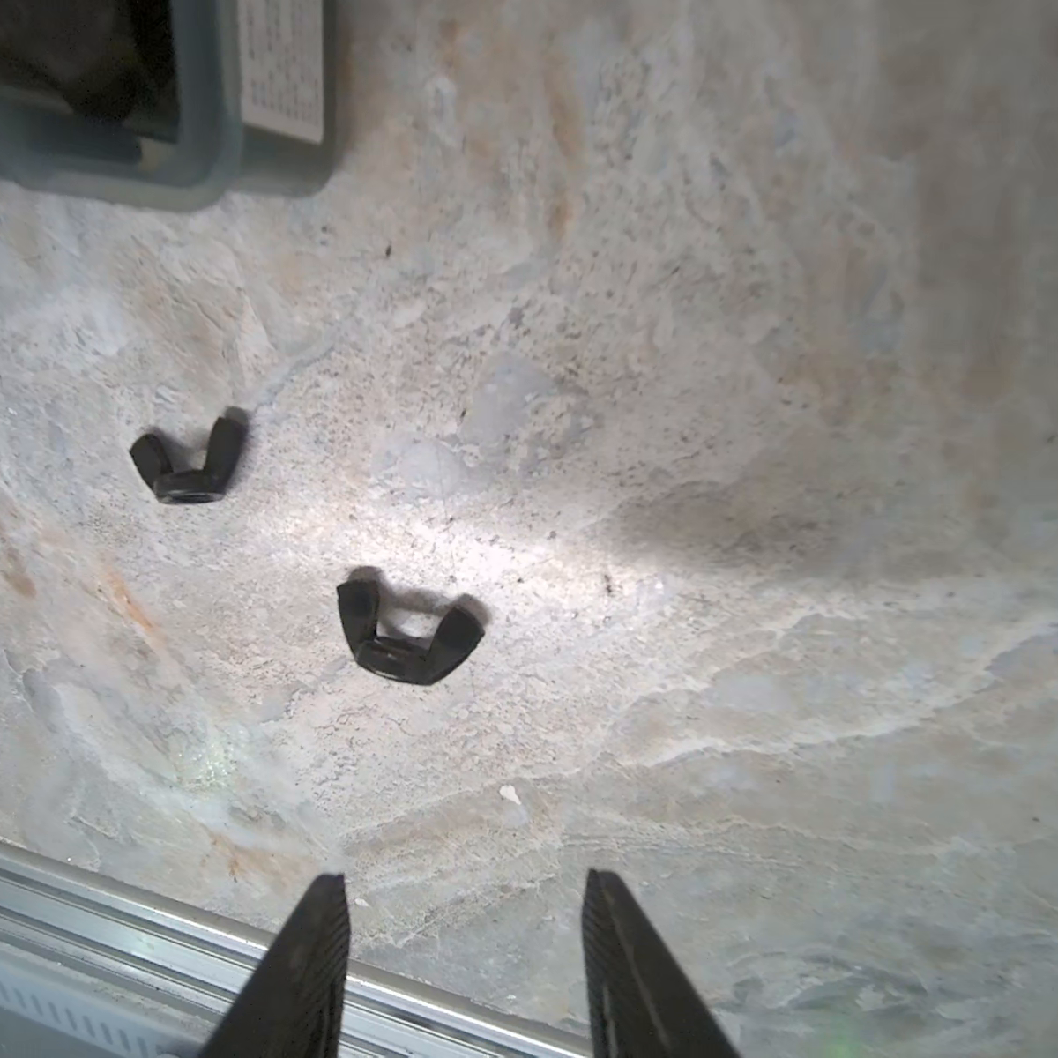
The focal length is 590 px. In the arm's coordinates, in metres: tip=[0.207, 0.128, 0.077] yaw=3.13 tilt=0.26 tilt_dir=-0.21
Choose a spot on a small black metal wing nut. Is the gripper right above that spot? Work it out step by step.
Small black metal wing nut: pixel (413, 663)
Where the gripper would land: (542, 650)
Gap right in the image: about -0.035 m
Gap up in the image: about -0.007 m
Image right, in the arm's axes = (cos(yaw), sin(yaw)) = (cos(3.13), sin(3.13)) = (-1.000, 0.012)
Image up, in the arm's axes = (-sin(yaw), cos(yaw)) = (-0.012, -1.000)
Move = gap right * image right + gap up * image up = -0.035 * (-1.000, 0.012) + (-0.007) * (-0.012, -1.000) = (0.035, 0.007) m
Goal = tip + move = (0.207, 0.128) + (0.035, 0.007) = (0.242, 0.135) m
Distance to move = sqrt(0.035^2 + 0.007^2) = 0.036 m
Lined up (within 0.02 m)? 0.036 >= 0.02, so no
